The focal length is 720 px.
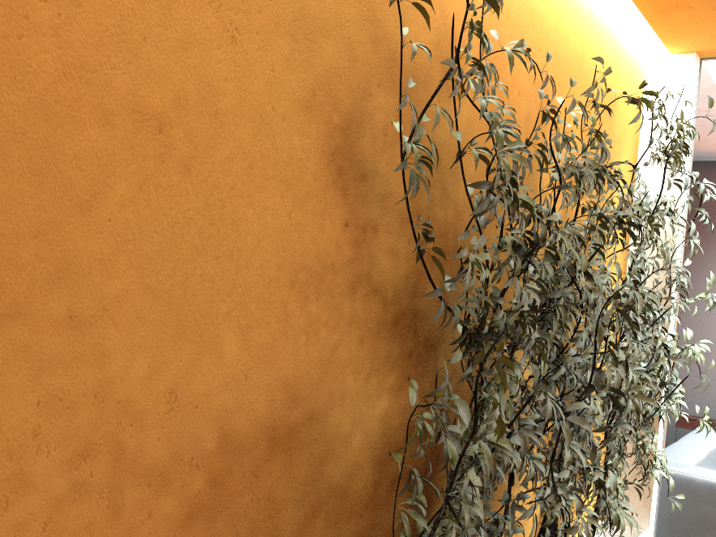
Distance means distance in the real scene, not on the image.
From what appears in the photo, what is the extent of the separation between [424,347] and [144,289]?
1.09 metres

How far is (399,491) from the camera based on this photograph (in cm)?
218

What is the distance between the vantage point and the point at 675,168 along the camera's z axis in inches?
127

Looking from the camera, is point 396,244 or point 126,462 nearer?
point 126,462

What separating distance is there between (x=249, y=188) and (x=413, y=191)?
0.44 meters

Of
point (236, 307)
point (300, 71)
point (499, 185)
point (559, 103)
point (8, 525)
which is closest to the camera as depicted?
point (8, 525)

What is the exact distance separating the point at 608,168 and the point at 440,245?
1.73 meters

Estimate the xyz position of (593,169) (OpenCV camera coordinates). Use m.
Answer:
(0.78, -0.33, 2.39)

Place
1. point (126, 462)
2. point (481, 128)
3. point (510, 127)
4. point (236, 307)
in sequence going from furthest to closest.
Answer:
point (481, 128) > point (510, 127) > point (236, 307) > point (126, 462)

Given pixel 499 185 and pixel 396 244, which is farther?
pixel 396 244

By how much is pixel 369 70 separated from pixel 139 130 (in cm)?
76

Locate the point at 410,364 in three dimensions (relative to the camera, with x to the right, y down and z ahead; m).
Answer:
(0.16, 0.29, 2.18)

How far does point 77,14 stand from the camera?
120 centimetres

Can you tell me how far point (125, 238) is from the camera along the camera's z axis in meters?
1.31

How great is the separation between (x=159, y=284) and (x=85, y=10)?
501 millimetres

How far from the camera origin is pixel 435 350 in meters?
2.29

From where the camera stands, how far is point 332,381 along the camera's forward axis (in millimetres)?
1862

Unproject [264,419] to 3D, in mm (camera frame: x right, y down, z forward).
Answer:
(-215, 348, 1657)

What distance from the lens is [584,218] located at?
11.1 ft

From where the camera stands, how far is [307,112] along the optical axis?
1699 millimetres

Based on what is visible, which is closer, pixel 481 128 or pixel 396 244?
pixel 396 244

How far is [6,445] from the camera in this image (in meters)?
1.16

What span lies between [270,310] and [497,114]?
0.89 m
